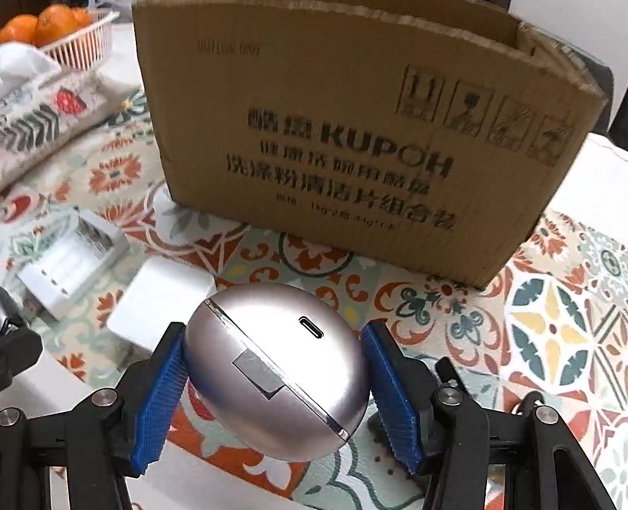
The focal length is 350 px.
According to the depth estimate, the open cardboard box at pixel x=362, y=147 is 0.16 metres from the camera.
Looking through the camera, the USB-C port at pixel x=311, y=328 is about 0.10 metres away.
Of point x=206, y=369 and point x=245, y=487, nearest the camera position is point x=206, y=369.
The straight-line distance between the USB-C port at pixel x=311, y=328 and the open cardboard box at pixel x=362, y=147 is 0.10 metres.
